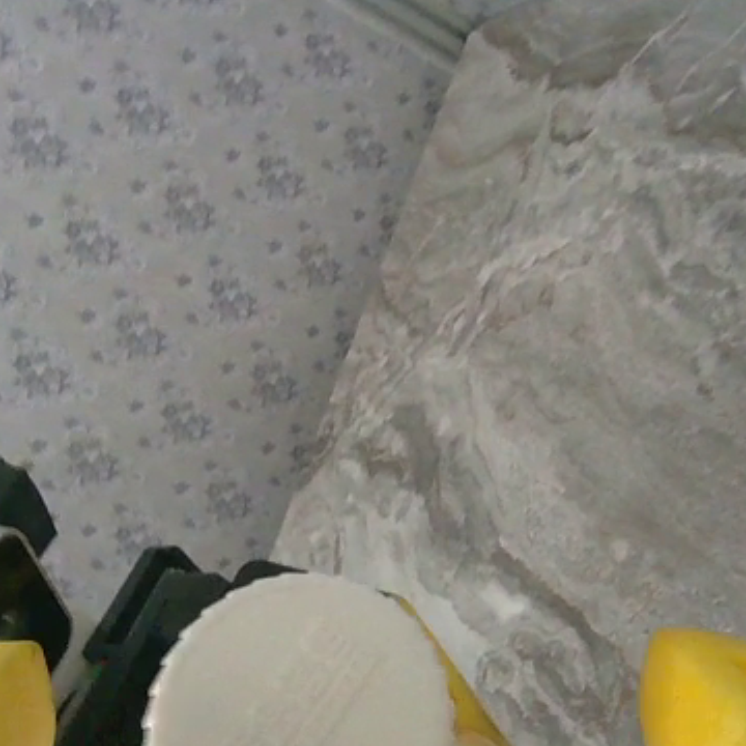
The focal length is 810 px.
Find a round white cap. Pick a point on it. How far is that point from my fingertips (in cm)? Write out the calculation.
Where the fingertips would meet: pixel (345, 674), depth ≈ 9.3 cm
Round white cap: pixel (299, 718), depth ≈ 10.6 cm
Forward = object depth − fingertip depth = 10.6 − 9.3 = 1.3 cm
Right of the fingertips ≈ -0.6 cm
Down from the fingertips ≈ 1.1 cm
Straight-line distance = √(forward² + right² + down²) = √(1.3² + (-0.6)² + 1.1²) = 1.8 cm
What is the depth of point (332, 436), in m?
0.673
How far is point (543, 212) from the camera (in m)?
0.515
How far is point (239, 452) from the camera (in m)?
0.742
